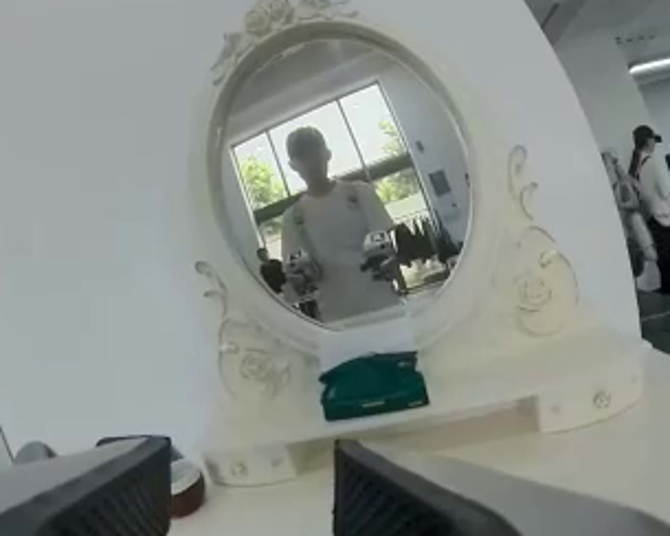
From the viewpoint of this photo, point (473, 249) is 0.519 meters away.
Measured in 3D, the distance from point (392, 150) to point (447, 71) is 0.159 meters.
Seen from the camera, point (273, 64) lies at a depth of 0.562 meters.
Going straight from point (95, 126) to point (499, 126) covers 0.832 meters.
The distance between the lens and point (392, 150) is 0.553 meters.
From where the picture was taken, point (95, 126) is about 0.613 meters away.
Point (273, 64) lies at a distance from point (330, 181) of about 0.253 meters.
